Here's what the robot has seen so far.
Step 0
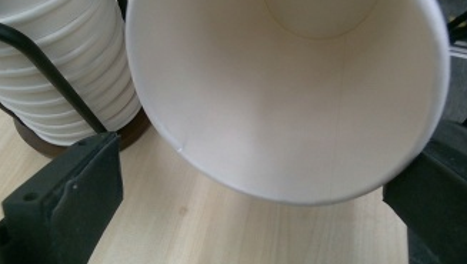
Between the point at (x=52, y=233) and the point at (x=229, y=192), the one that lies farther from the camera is the point at (x=229, y=192).
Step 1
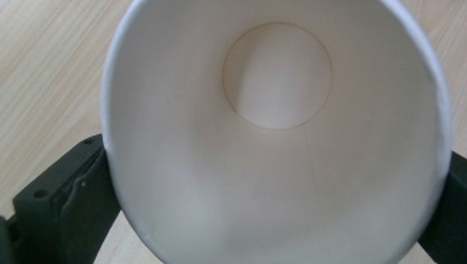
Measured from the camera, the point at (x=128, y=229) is 20 centimeters away.
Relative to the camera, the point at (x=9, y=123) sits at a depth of 21 centimeters.
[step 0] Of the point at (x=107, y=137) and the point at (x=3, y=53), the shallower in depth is the point at (x=107, y=137).
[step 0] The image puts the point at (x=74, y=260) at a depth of 7 centimeters.
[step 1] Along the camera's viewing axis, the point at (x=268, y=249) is 9 centimeters out.
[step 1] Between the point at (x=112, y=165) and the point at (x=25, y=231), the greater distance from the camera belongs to the point at (x=112, y=165).
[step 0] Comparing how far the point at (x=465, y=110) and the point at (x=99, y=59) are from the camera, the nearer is the point at (x=99, y=59).
